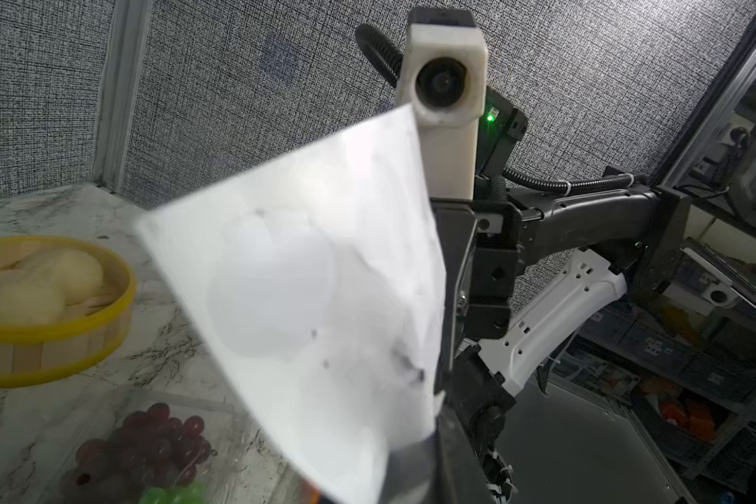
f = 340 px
Operator: Tell me if the yellow bamboo steamer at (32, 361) is further right than the fingers.
A. Yes
B. No
Robot: B.
Operator: Estimate how much forward motion is left before the fingertips draw level with the yellow bamboo steamer.
A. 175 mm
B. 630 mm
C. 332 mm
D. 92 mm
Robot: A.
